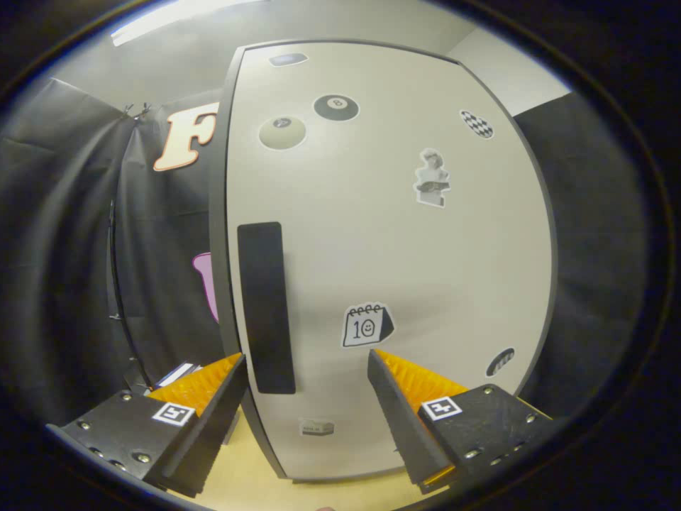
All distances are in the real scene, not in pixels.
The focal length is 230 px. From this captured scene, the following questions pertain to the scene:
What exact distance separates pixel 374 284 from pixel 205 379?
140 mm

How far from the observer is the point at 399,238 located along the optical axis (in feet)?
0.605

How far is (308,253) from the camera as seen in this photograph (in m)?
0.172

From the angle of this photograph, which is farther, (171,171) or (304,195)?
(171,171)

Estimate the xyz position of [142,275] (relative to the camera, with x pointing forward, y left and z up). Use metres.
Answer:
(0.541, 0.620, -0.065)

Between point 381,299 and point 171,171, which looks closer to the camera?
point 381,299

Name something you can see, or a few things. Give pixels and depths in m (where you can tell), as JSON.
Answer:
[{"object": "light wooden table", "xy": [237, 480]}, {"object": "calendar sticker", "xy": [365, 325], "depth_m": 0.177}, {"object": "pale cabinet door", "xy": [389, 256]}]

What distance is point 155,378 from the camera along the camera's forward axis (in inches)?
20.42

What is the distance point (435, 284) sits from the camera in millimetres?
189

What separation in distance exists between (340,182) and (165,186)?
0.709 metres

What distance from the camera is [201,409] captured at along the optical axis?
0.211 feet

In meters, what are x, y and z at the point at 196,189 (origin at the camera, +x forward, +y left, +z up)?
(0.603, 0.444, 0.248)

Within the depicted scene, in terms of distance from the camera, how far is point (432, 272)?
0.189 m

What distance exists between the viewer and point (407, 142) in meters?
0.191

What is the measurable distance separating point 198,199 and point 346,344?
2.233 feet

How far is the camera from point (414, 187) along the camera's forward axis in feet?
0.621

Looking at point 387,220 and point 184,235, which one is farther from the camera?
point 184,235

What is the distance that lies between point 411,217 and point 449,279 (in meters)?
0.071
